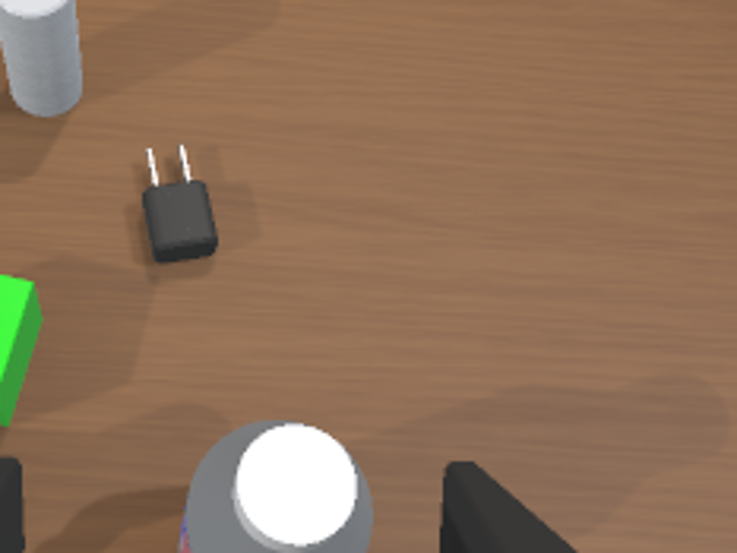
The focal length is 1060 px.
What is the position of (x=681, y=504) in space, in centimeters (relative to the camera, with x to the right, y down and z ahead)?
(11.3, 8.3, 40.4)

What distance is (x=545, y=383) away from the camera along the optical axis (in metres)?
0.413

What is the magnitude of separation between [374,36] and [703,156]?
5.83 inches

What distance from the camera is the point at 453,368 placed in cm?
40.8

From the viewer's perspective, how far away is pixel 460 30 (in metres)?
0.472

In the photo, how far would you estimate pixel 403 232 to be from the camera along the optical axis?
42.7 centimetres

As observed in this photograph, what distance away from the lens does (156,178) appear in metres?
0.402

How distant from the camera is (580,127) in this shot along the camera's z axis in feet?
1.520

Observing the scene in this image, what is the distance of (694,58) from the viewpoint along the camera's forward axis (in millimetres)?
490

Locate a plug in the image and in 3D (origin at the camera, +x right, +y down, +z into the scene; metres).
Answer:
(178, 216), at (-0.071, -0.023, 0.392)

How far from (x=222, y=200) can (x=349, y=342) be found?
76mm

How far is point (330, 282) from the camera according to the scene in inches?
16.22

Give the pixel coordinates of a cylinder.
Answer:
(39, 30)

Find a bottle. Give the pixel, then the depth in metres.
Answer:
[273, 526], 0.258 metres

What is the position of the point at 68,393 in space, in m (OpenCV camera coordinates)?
(-0.109, 0.042, 0.374)
